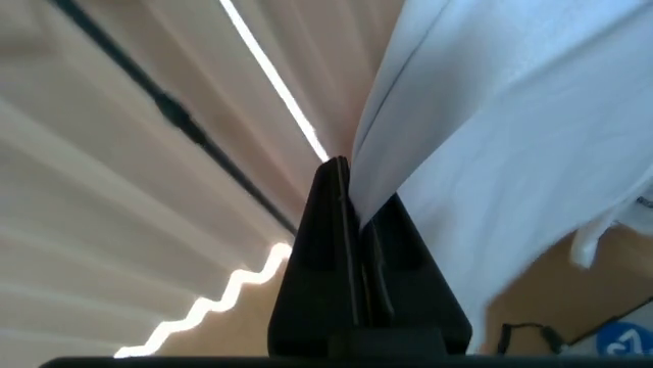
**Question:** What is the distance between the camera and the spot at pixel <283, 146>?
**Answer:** About 0.87 m from the camera.

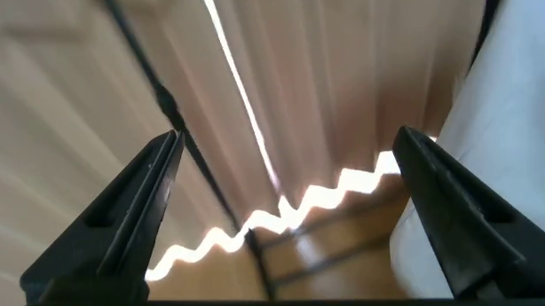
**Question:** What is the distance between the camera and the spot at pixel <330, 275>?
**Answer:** About 1.04 m from the camera.

